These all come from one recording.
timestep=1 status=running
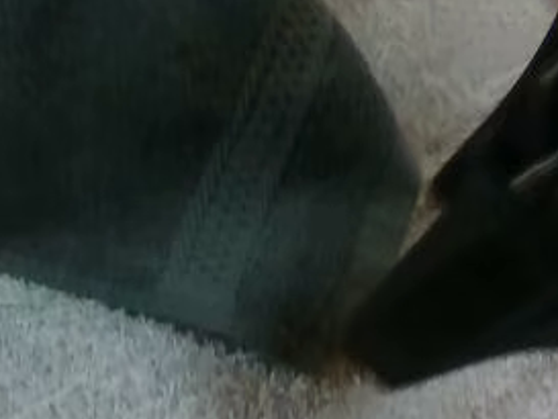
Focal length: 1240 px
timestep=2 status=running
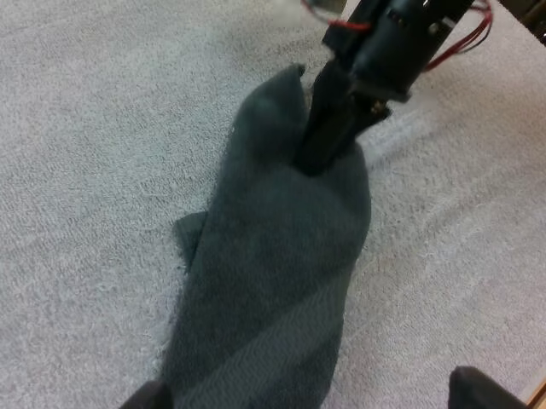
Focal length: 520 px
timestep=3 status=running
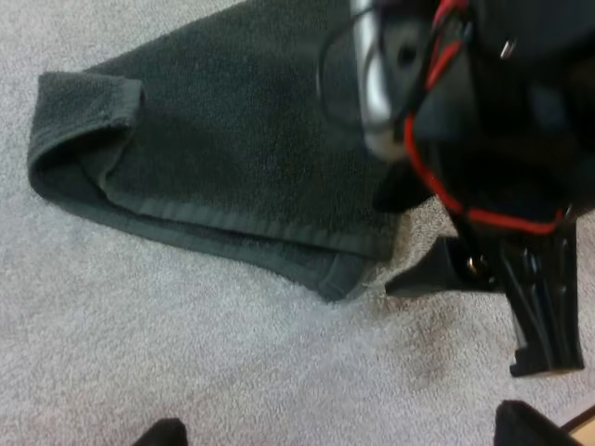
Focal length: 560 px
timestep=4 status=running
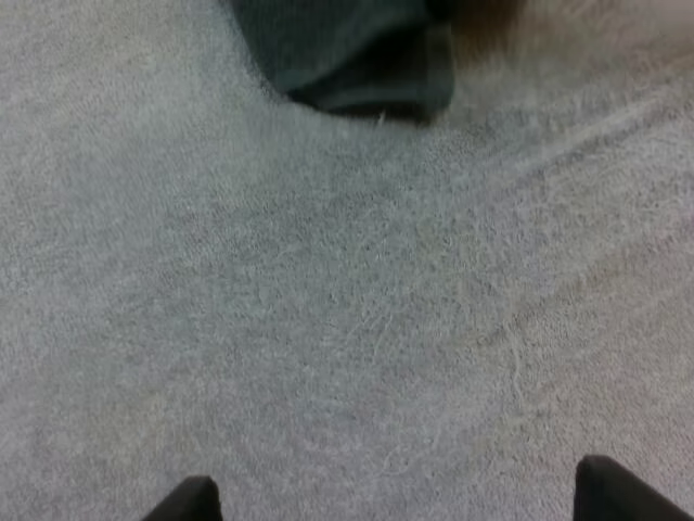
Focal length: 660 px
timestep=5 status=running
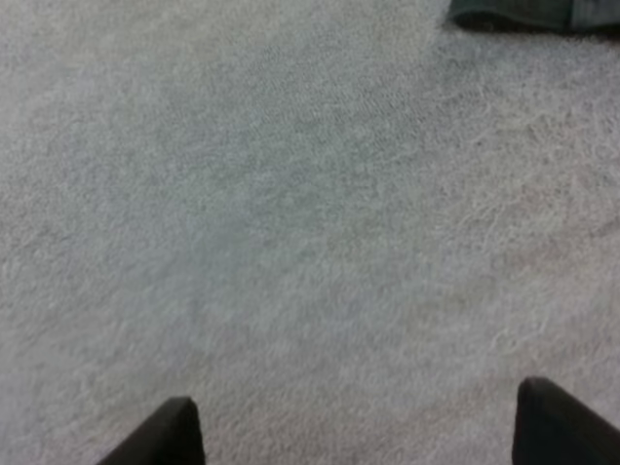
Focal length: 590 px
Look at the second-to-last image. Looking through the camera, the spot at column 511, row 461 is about 33.5 cm away.
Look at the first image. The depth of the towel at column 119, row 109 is 35.6 cm.
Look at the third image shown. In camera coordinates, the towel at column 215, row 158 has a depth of 33.9 cm.
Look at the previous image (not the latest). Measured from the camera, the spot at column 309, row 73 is 39.7 cm away.
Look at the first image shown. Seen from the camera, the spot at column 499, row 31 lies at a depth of 49.8 cm.
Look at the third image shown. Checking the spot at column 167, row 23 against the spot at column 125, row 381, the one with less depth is the spot at column 125, row 381.
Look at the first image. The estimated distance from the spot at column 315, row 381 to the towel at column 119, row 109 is 10.7 cm.
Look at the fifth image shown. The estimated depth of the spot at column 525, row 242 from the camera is 24.2 cm.
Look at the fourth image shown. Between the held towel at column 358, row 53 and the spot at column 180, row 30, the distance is 10.9 cm.
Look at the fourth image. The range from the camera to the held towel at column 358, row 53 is 40.1 cm.
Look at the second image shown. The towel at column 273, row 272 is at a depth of 35.9 cm.
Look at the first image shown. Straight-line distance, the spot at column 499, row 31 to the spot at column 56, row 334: 22.6 cm.
